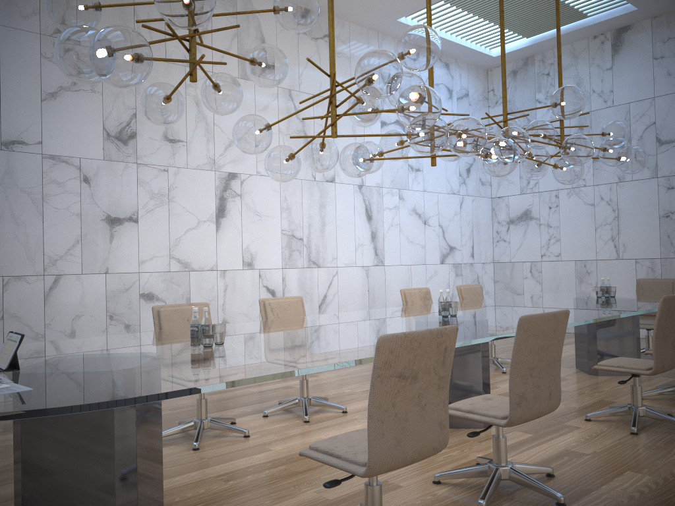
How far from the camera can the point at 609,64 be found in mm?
9581

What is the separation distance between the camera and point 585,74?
9890 millimetres

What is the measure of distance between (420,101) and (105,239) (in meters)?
4.28

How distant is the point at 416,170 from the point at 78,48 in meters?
7.54

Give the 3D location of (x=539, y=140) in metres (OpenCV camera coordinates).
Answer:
(1.90, -1.06, 5.50)

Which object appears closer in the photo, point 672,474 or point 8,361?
point 8,361

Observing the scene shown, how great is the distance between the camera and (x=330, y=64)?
4.00m

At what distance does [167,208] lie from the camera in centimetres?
691

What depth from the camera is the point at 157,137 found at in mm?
6855

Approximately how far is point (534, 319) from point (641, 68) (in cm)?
800

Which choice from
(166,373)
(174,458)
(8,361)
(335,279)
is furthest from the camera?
(335,279)

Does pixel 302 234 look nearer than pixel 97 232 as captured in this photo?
No

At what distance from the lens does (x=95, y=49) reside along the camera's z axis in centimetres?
261

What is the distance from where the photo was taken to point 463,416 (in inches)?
125

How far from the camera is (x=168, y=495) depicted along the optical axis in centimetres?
329

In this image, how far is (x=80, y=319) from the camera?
6215 millimetres

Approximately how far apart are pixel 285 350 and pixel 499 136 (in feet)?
8.31

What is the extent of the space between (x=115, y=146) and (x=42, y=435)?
4553mm

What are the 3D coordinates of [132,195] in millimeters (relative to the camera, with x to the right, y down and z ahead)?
(-2325, -655, 6640)

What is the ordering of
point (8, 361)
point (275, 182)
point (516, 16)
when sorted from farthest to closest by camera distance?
point (516, 16)
point (275, 182)
point (8, 361)

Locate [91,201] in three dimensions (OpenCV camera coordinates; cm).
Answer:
(-267, -56, 634)

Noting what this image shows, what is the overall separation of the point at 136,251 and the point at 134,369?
436 centimetres

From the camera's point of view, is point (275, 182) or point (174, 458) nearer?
point (174, 458)
